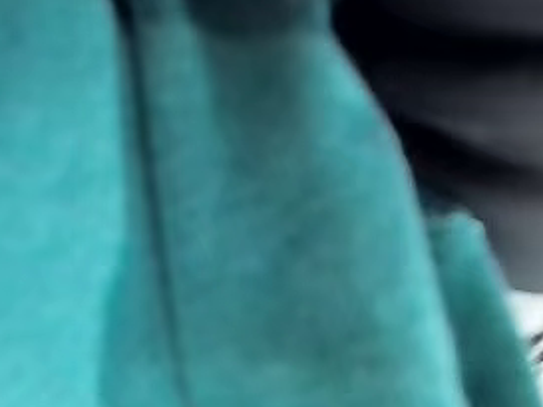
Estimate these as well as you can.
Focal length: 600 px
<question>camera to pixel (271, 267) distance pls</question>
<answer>It's roughly 5.7 centimetres from the lens.</answer>
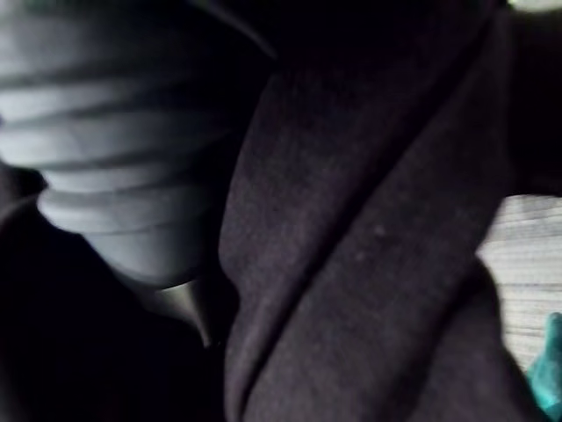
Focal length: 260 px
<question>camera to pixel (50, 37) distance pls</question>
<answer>It's roughly 4.2 centimetres from the lens.</answer>
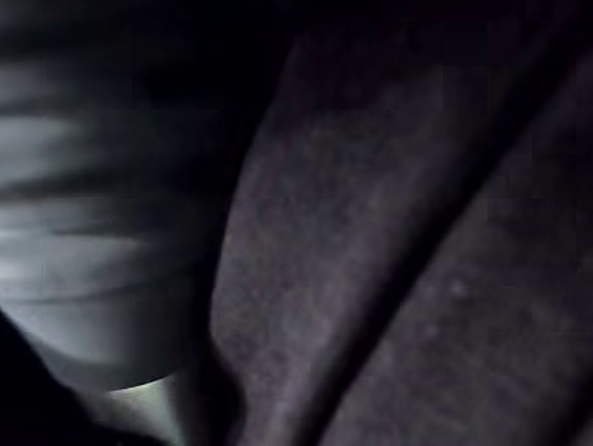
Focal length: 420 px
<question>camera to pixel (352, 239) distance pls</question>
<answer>It's roughly 6.2 centimetres from the lens.</answer>
